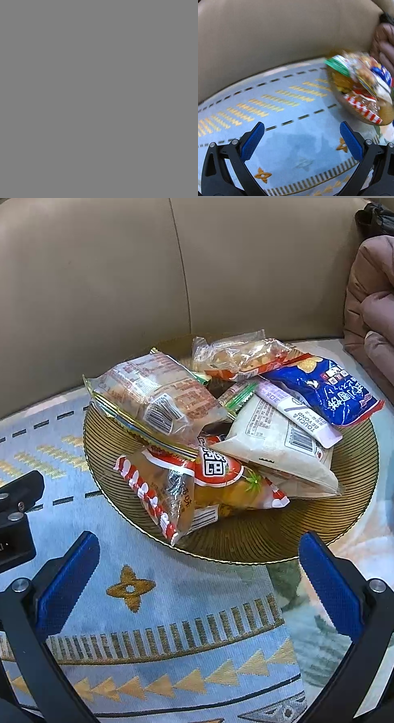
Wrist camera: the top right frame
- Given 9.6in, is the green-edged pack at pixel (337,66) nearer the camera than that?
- Yes.
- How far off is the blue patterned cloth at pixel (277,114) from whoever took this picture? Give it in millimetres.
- 215mm.
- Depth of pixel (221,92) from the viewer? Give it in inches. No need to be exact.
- 9in.
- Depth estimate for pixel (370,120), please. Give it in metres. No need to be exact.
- 0.12m.
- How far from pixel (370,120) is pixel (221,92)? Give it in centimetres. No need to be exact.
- 41cm.
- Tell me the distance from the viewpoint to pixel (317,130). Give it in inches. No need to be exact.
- 8in.
